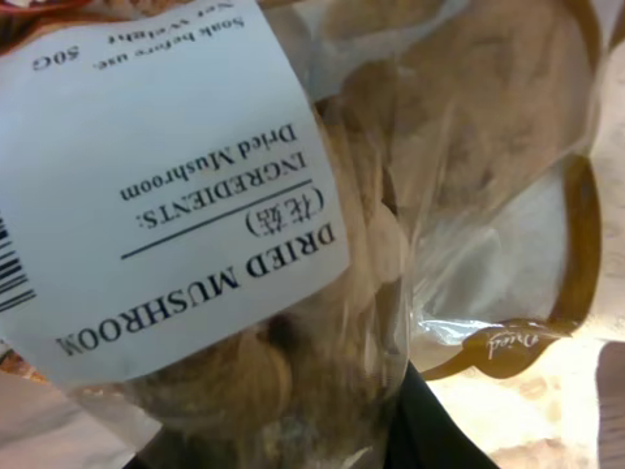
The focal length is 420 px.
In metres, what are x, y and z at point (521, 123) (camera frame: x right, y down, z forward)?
(0.044, -0.024, 0.090)

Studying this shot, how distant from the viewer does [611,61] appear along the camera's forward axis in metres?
0.086

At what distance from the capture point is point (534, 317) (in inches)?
4.03

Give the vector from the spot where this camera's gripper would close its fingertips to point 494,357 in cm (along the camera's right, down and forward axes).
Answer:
(4.7, -0.3, 1.2)

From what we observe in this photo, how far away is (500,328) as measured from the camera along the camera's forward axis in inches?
4.07

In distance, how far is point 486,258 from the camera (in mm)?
100

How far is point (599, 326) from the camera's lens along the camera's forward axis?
0.332 feet

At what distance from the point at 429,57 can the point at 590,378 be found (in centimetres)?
9.0

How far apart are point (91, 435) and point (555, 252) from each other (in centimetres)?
13.7

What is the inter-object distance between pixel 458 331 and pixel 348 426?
0.174 feet

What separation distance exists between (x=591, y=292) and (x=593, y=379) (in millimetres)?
27

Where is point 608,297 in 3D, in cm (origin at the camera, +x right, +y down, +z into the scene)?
(6.9, 1.5, 9.9)

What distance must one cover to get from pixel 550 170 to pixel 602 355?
0.171ft

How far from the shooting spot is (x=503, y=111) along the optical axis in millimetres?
90

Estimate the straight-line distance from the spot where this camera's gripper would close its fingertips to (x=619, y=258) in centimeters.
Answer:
7.7

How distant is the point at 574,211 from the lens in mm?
95

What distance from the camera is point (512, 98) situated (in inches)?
3.49

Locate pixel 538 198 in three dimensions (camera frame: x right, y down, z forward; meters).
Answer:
(0.051, -0.008, 0.096)

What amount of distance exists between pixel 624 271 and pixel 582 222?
0.050 feet

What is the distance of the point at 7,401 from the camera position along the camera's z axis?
0.400 ft
